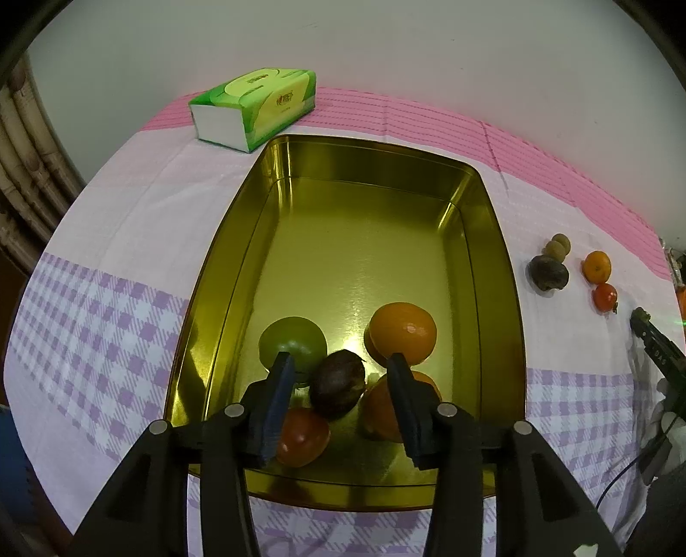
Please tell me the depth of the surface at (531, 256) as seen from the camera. I'd say 21.6 centimetres.
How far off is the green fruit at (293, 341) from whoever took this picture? The camera is 12.9 centimetres from the green fruit at (293, 341).
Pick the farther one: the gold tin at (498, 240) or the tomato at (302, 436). That would be the gold tin.
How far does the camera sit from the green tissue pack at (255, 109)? Its depth is about 22.1 centimetres.
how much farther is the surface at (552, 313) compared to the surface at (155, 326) Roughly 3.1 centimetres farther from the camera.
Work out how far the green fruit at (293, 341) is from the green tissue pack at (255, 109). It comes to 23.3 centimetres.
